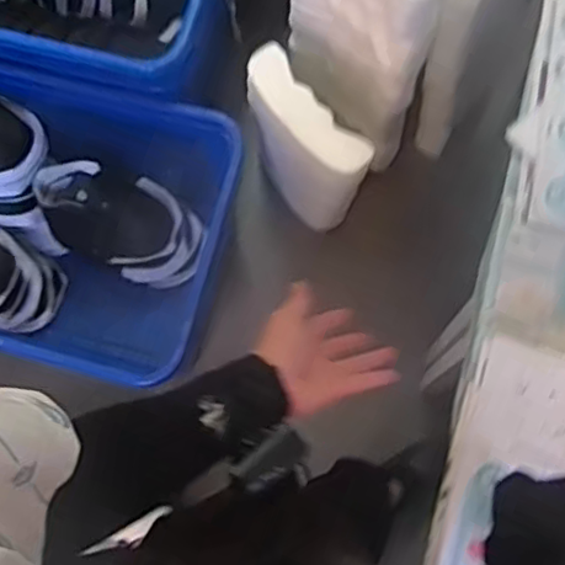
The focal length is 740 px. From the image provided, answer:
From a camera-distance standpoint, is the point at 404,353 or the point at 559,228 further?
the point at 404,353

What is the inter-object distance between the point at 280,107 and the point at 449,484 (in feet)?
2.418

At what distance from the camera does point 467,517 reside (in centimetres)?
80.3

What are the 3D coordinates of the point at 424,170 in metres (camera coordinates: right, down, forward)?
(0.335, -0.263, 1.745)

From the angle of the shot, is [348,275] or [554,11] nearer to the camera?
[554,11]

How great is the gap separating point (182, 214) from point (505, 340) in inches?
38.42

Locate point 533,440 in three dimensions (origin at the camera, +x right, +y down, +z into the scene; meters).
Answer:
(0.285, 0.179, 0.821)

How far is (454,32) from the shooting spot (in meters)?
1.234

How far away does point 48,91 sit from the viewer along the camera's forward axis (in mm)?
1483

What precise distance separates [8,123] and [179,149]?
35.6 cm

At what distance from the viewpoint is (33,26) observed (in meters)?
1.676

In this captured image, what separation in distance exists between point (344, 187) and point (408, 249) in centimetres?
48.2

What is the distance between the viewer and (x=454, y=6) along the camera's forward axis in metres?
1.203

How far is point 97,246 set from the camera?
5.238 ft

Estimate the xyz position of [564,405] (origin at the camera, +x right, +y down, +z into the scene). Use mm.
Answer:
(322, 141, 828)

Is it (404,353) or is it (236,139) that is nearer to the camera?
(236,139)

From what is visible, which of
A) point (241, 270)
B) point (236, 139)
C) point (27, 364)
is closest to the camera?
point (27, 364)

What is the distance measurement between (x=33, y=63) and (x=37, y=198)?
27.6cm

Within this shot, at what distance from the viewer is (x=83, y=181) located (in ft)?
5.027

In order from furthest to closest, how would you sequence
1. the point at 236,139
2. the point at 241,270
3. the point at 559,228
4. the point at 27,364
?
the point at 241,270 > the point at 236,139 > the point at 27,364 > the point at 559,228

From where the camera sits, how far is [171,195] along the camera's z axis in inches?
65.27

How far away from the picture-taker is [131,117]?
1.581 m

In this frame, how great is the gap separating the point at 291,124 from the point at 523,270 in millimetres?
556
